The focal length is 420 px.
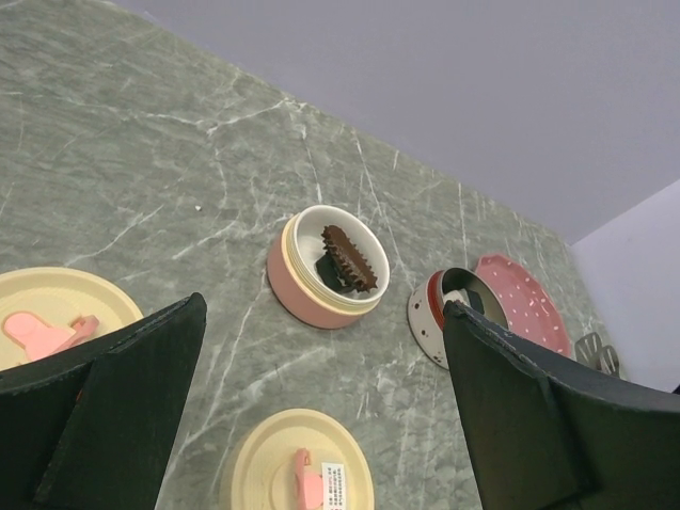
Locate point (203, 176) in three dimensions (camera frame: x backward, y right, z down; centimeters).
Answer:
(-42.6, -14.0, -8.0)

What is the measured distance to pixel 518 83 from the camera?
633 mm

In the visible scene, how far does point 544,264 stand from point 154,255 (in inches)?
27.89

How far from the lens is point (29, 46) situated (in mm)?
392

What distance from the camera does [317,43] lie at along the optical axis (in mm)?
562

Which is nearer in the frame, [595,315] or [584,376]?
[584,376]

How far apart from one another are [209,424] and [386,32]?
0.52m

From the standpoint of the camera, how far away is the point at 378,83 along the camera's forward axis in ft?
2.02

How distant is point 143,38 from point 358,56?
27.4cm

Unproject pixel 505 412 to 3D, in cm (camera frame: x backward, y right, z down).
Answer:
(-9.3, 3.7, 3.5)

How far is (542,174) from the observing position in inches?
30.97

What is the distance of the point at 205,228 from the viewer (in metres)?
0.39

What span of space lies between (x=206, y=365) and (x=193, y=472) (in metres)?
0.07

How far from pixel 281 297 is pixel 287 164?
200 mm

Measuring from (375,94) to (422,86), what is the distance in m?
0.07

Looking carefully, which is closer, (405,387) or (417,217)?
(405,387)

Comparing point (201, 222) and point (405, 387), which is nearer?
point (201, 222)

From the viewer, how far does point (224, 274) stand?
0.38 metres

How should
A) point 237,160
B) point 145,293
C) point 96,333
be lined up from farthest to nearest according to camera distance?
point 237,160
point 145,293
point 96,333

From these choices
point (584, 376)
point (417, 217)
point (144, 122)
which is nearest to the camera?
point (584, 376)

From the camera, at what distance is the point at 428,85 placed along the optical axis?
2.051 ft

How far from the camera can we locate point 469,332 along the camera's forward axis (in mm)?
119

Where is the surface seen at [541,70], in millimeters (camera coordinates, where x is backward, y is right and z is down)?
(-618, 300, -274)
